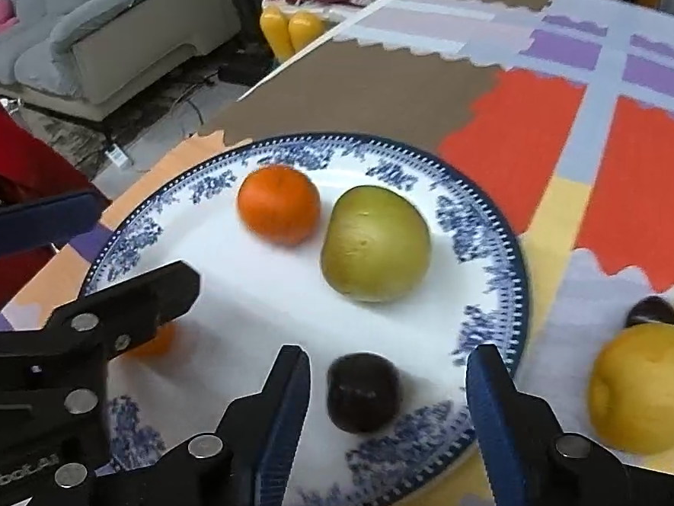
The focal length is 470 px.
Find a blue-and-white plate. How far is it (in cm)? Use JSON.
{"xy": [486, 240], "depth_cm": 21.2}
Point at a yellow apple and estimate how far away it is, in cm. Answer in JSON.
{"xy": [651, 386], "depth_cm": 12.6}
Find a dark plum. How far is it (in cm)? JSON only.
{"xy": [364, 390], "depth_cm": 15.2}
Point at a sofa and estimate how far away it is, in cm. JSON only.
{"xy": [92, 28], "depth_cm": 126.3}
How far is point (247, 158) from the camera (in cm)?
26.9
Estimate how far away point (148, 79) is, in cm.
163.9
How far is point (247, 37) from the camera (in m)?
1.816
